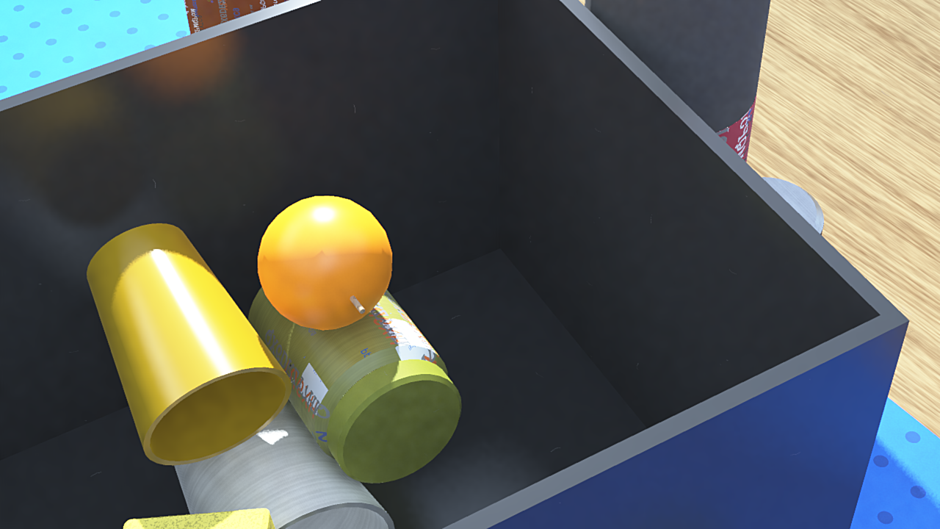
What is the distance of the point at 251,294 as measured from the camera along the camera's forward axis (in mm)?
813

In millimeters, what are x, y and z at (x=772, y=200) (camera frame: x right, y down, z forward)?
(122, -26, 609)

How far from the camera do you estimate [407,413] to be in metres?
0.686

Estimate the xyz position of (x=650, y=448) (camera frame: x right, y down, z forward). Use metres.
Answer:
(0.063, 0.064, 0.526)

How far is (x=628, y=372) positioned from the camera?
79.6cm

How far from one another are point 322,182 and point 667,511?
30.0 centimetres

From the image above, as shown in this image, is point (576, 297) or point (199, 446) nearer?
point (199, 446)

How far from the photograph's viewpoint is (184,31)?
1052 mm

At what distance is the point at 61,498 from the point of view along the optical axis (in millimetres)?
780

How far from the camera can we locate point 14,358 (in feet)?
2.478

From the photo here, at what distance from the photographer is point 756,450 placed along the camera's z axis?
0.569m

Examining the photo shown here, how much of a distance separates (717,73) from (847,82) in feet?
5.501

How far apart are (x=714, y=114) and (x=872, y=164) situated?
1530 mm

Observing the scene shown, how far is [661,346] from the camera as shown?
0.748 metres

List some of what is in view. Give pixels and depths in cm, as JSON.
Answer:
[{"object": "cup", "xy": [182, 347], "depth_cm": 65.1}]

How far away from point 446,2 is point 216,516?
0.906 ft

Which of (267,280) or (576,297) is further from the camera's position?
(576,297)

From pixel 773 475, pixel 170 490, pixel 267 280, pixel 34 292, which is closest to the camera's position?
pixel 773 475
